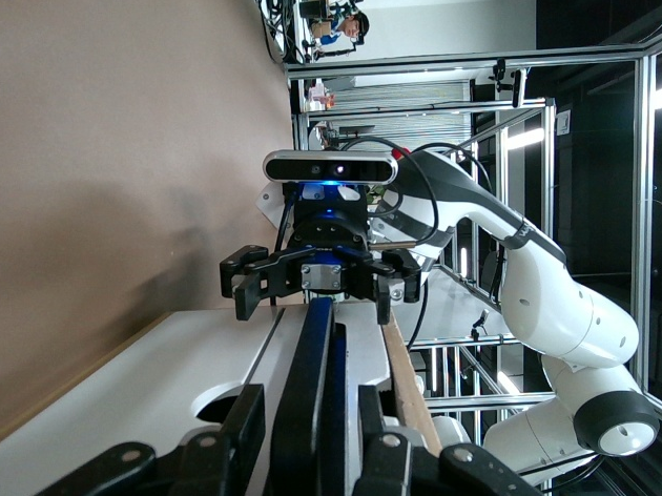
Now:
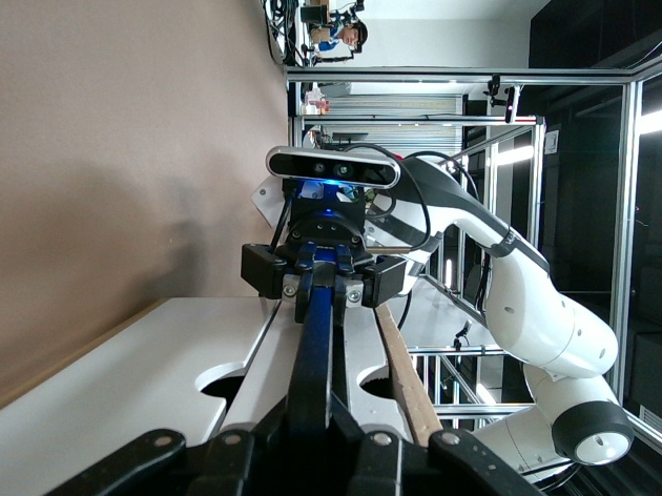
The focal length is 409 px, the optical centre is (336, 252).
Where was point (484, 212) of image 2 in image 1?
[496, 204]
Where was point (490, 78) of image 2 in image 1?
[495, 62]
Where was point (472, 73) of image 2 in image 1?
[477, 58]
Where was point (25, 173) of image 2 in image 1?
[12, 201]
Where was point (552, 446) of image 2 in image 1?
[574, 437]
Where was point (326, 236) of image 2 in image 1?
[326, 238]
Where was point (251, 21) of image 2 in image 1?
[247, 22]
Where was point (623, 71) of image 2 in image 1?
[635, 46]
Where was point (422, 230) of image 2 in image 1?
[430, 225]
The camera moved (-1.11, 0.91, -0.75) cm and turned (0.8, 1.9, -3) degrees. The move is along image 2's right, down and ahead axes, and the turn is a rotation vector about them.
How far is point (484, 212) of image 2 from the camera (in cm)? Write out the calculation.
In image 1: (496, 204)
Lens distortion: small
Without the rotation = (496, 204) rotated by (-0.8, -1.9, 3) degrees = (482, 218)
Disparity in y = 218 − 212 = 6 px, too small to triangulate
Depth by eye ≈ 51.8 cm
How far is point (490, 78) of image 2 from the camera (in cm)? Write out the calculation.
In image 1: (495, 62)
Lens distortion: small
Without the rotation = (495, 62) rotated by (-0.8, -1.9, 3) degrees = (488, 79)
Disparity in x = 488 − 490 = -2 px, too small to triangulate
Depth by eye ≈ 127.9 cm
